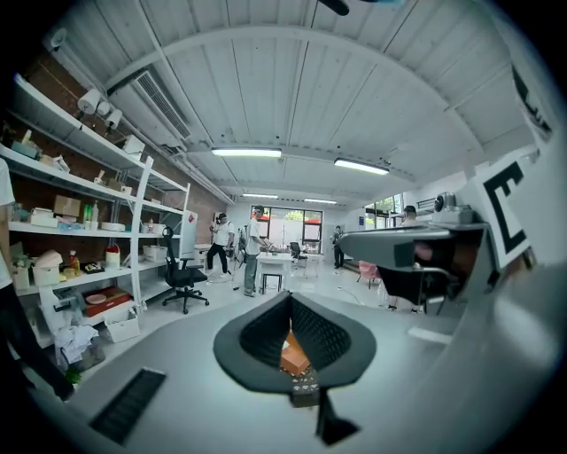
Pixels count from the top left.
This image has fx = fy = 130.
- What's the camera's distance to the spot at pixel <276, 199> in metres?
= 5.10
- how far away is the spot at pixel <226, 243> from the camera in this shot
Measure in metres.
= 3.26
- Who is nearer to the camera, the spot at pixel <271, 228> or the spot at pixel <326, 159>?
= spot at pixel <326, 159>
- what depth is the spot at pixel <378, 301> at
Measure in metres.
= 2.02
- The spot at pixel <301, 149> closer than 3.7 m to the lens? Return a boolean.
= True
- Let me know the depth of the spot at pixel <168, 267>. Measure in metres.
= 1.44
